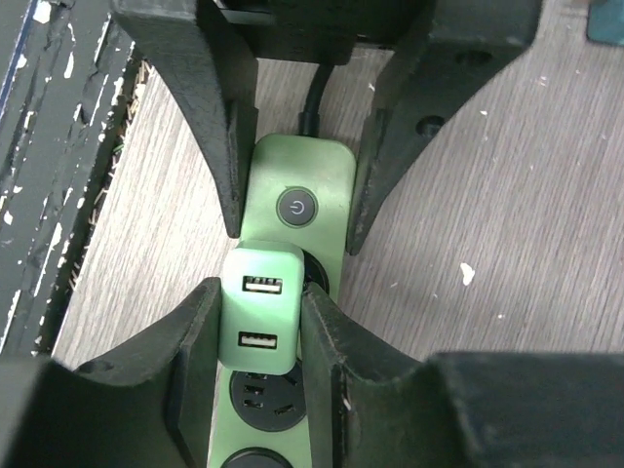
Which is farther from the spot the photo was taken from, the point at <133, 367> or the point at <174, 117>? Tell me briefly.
I'd go with the point at <174, 117>.
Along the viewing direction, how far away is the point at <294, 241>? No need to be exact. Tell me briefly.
Somewhere near 182 mm.
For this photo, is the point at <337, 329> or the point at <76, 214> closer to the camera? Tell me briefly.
The point at <337, 329> is nearer.
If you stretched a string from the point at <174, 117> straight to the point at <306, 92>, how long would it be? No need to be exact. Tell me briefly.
They're about 71 mm apart.
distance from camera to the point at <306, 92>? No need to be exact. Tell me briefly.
About 221 mm.
